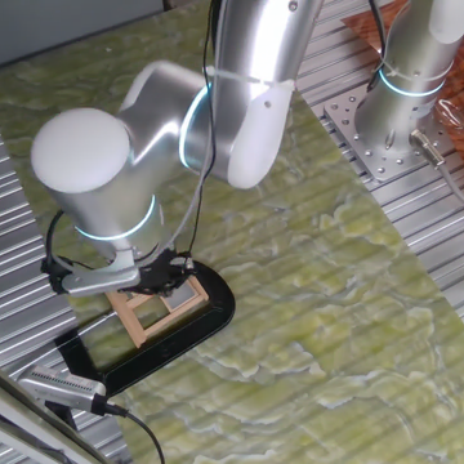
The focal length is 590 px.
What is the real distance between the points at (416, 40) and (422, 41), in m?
0.009
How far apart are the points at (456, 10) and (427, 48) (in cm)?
9.0
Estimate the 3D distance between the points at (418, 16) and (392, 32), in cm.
8.4
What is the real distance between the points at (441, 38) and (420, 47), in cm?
3.7
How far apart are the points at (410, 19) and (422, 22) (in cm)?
2.6
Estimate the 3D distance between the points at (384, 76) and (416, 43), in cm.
11.8
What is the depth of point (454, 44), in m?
0.99
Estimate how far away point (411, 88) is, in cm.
106.9
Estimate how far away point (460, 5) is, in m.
0.90
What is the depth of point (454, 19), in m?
0.92
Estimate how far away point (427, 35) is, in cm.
96.0
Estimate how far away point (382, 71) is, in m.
1.10
